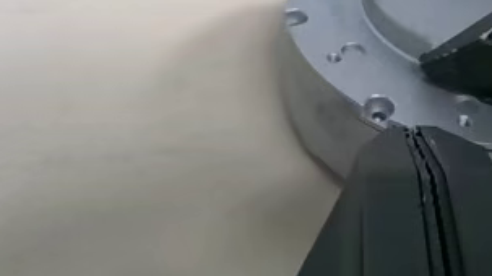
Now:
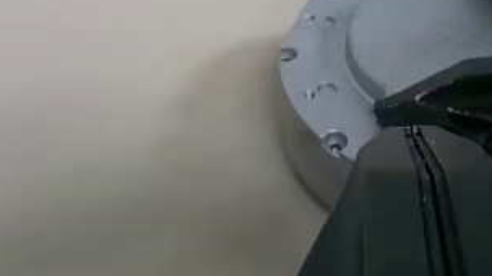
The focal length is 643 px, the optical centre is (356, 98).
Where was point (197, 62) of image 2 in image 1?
[187, 36]
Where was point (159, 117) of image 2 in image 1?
[150, 95]
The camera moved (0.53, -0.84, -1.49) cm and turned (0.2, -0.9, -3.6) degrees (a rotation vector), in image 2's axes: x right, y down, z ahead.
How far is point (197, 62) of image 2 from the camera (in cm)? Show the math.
In image 1: (187, 36)
Lens distortion: small
Without the rotation = (187, 36) rotated by (-0.2, 0.9, 3.6) degrees = (202, 28)
Disparity in y = 28 - 62 = -34 px
Pixels from centre = 28 - 98 = -70 px
Depth = (focal length * move down - pixels from centre * move ahead) / disparity = (643 * (-0.84) - (-70) * (-1.49)) / (-34) = (-540.12 - 104.3) / (-34) = -644.42 / (-34) = 19.0 cm
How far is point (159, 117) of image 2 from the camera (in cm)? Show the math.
In image 1: (150, 95)
Lens distortion: small
Without the rotation = (150, 95) rotated by (-0.2, 0.9, 3.6) degrees = (162, 85)
Disparity in y = 85 - 117 = -32 px
Pixels from centre = 85 - 98 = -13 px
Depth = (focal length * move down - pixels from centre * move ahead) / disparity = (643 * (-0.84) - (-13) * (-1.49)) / (-32) = (-540.12 - 19.37) / (-32) = -559.49 / (-32) = 17.5 cm
